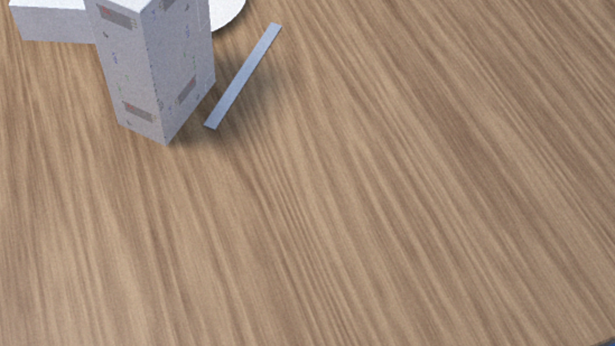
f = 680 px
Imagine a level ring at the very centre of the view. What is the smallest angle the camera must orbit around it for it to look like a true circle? 32°.
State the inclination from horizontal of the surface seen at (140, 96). 90°.
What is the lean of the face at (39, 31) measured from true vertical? 0°.
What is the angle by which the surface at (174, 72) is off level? 90°.
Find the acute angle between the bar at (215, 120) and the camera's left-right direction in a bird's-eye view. 66°.
